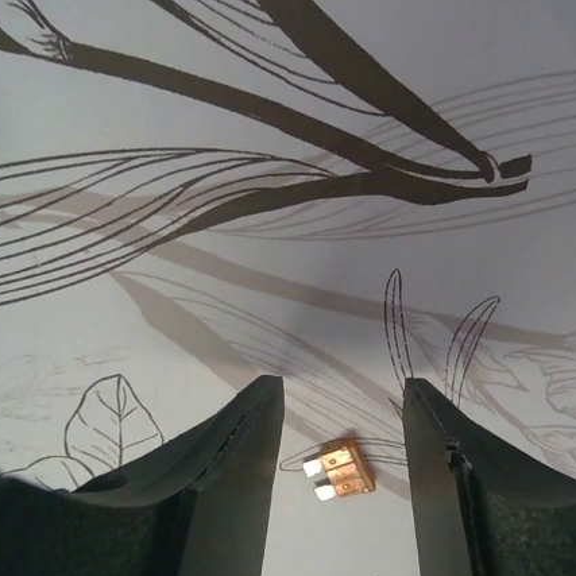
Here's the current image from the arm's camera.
how much distance between gripper fingers and the small orange fuse at <339, 460>
Give it in meters. Answer in JSON. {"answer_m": 0.030}
